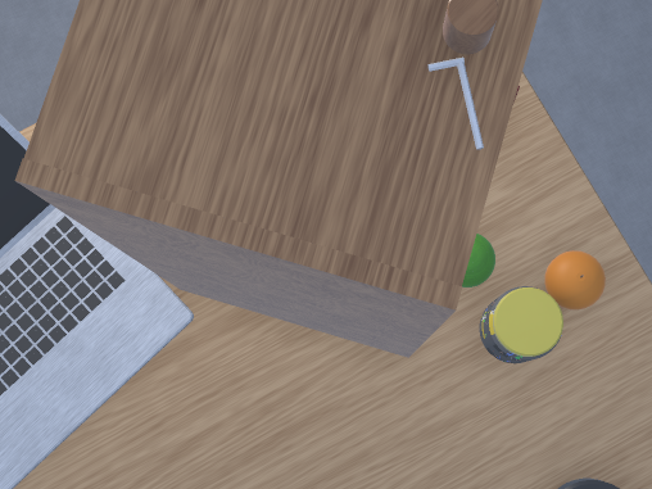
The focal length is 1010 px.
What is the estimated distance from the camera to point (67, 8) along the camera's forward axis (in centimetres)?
214.3

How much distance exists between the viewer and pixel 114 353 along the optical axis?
1.216m

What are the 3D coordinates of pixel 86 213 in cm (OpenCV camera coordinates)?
(-16.8, -2.2, 70.8)

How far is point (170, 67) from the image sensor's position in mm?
653

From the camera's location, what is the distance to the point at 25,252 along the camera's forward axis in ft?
4.066

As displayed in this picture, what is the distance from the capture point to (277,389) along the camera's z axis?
3.985 feet

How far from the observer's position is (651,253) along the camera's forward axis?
6.630ft

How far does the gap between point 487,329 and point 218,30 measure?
597mm

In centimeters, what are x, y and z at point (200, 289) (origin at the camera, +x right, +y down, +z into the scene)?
(-13.9, 5.0, 112.2)

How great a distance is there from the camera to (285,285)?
2.591 feet

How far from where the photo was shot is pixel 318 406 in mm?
1210

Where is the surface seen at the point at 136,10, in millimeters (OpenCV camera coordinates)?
(-124, -152, 660)

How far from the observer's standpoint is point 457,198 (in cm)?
63.3
